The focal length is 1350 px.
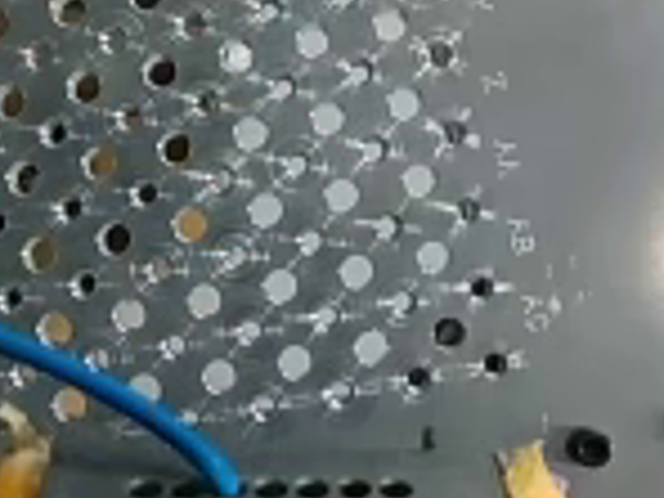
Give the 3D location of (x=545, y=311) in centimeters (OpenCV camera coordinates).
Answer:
(5.4, 1.6, 34.7)

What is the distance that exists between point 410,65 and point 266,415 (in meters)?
0.10

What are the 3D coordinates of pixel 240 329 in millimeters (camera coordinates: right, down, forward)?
(-24, 21, 346)

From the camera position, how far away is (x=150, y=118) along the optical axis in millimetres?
345

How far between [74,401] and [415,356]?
0.09 metres

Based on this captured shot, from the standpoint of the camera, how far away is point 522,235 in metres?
0.35

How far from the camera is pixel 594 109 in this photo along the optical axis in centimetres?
34.7

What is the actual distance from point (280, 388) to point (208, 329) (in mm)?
24

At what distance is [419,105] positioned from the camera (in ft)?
1.14

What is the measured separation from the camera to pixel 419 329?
346mm

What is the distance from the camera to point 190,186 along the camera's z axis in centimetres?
34.5

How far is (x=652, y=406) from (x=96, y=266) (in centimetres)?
14.6

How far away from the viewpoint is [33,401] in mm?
344

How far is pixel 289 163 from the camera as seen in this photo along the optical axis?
346 mm

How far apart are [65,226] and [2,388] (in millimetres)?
45

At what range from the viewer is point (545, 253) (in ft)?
1.14

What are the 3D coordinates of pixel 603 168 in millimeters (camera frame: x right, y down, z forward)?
(68, -20, 347)

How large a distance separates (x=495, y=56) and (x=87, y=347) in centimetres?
12.8
